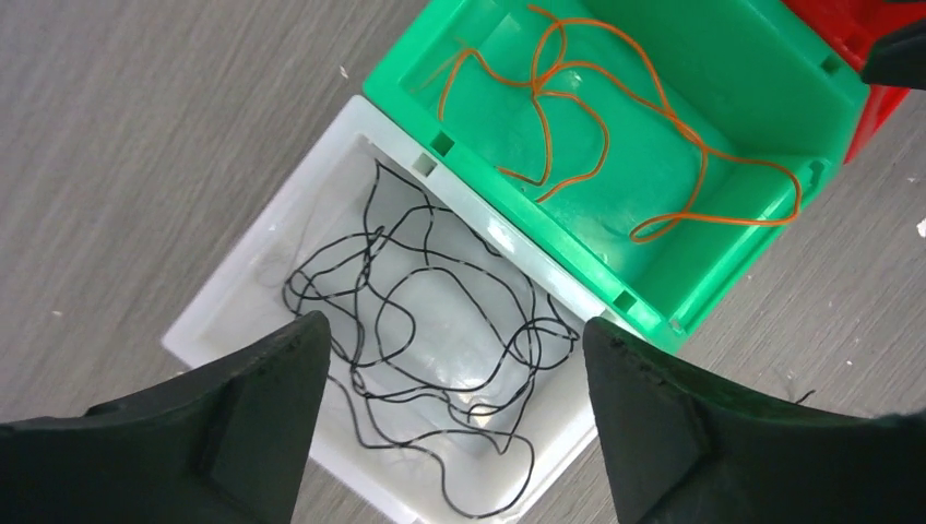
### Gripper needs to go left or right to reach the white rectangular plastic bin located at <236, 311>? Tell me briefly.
Left!

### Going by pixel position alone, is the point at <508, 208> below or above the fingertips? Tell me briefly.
In the photo, the point at <508, 208> is above the fingertips.

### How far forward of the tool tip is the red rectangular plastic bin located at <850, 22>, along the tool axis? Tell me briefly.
Around 8.5cm forward.

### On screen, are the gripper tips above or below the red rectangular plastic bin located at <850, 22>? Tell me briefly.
The gripper tips appear below the red rectangular plastic bin located at <850, 22> in the 2D image.

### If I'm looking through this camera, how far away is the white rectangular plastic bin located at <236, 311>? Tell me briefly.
That's 18.2cm.

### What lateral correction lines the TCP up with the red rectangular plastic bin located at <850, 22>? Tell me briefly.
About 13.6cm to the right.

